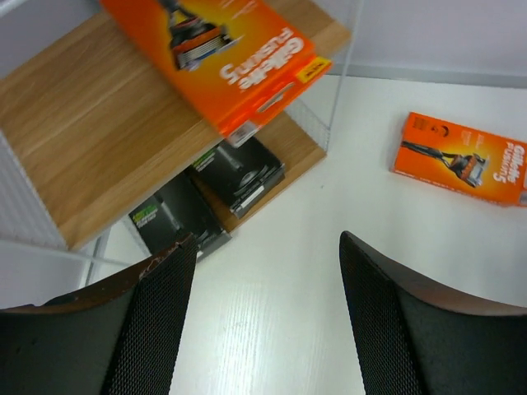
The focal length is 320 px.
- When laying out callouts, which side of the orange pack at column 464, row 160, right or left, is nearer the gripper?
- left
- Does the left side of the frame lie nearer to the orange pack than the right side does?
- no
